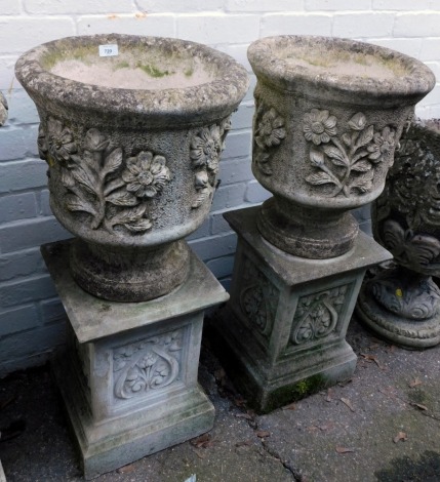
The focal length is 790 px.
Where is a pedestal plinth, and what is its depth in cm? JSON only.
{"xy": [132, 367], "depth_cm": 183.4}
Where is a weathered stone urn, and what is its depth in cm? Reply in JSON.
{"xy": [130, 152], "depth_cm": 147.9}
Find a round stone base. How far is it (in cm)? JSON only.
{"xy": [129, 271], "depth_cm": 171.8}
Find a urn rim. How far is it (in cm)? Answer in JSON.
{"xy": [136, 97], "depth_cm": 142.5}
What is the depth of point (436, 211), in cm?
211.1
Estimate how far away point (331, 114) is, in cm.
171.2
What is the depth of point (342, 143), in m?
1.736
